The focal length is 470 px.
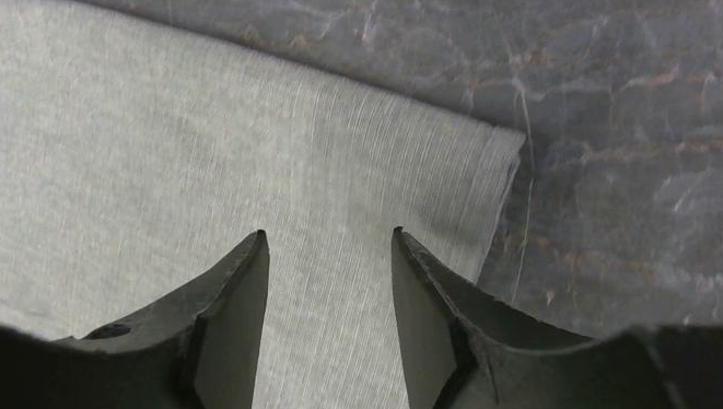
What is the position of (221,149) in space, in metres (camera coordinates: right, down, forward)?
(-0.062, -0.024, 0.205)

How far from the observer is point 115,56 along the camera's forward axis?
0.717 ft

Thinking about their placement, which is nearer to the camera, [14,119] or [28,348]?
[28,348]

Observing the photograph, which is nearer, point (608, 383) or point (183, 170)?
point (608, 383)

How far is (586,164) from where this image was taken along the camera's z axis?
0.159 metres

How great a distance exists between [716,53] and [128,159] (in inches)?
9.22

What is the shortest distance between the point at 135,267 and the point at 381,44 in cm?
16.0

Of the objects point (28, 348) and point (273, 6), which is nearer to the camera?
point (28, 348)

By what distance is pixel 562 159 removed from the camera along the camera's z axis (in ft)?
0.529

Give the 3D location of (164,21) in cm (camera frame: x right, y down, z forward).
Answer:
(-9.0, -8.4, 20.7)

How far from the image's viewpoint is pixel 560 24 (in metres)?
0.156

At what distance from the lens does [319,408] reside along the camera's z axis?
20.4 cm

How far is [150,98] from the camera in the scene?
0.704 ft

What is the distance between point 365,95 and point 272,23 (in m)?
0.051

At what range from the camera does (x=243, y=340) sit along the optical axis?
10.8cm

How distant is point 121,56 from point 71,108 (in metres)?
0.043

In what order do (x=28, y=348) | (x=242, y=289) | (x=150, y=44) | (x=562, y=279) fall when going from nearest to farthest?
1. (x=28, y=348)
2. (x=242, y=289)
3. (x=562, y=279)
4. (x=150, y=44)

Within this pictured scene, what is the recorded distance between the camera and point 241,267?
0.109 m

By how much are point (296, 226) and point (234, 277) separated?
9.5 centimetres

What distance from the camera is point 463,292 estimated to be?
9.6 cm

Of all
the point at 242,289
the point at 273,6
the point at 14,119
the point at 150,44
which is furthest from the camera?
the point at 14,119

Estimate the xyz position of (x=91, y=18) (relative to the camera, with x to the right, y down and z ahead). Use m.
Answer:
(-0.133, -0.092, 0.221)

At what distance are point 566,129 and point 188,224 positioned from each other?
16.2 centimetres
